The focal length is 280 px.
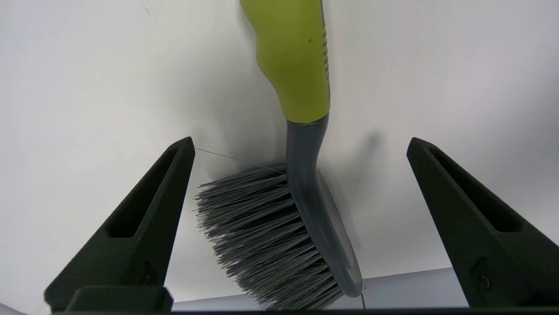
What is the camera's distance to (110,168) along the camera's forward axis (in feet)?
0.599

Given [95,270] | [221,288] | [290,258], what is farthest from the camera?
[221,288]

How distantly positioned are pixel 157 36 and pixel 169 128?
0.169ft

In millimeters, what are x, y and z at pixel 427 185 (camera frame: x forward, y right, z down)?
(106, 55, 9)

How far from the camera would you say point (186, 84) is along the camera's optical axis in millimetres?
141

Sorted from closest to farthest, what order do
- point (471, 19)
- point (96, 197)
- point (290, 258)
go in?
point (471, 19)
point (290, 258)
point (96, 197)

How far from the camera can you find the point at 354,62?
13.2cm

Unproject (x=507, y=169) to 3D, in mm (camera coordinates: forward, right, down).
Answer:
(173, 139, 5)

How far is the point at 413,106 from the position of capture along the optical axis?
0.480 feet

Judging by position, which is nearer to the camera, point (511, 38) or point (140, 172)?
point (511, 38)

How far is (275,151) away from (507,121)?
0.128 m

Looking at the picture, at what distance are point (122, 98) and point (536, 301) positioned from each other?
0.579 ft

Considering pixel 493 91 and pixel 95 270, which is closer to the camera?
pixel 95 270

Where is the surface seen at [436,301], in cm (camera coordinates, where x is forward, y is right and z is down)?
(24.7, 13.6, 12.4)

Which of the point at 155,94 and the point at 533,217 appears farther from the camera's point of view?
the point at 533,217

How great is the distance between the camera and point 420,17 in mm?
118

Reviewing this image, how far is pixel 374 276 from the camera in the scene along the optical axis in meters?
0.268

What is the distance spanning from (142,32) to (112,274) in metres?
0.107

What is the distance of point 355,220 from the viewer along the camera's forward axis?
0.694ft

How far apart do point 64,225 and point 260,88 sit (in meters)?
0.206

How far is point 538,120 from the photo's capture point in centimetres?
14.9

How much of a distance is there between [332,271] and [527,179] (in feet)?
0.451

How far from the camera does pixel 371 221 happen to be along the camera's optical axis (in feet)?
0.695
